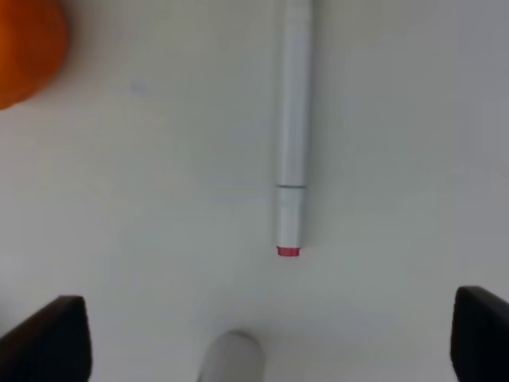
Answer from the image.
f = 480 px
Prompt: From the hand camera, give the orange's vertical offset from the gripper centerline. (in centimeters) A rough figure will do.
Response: 5 up

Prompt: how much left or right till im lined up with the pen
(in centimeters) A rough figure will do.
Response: 2 to the right

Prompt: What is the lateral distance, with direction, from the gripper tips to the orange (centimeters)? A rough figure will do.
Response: 10 to the left

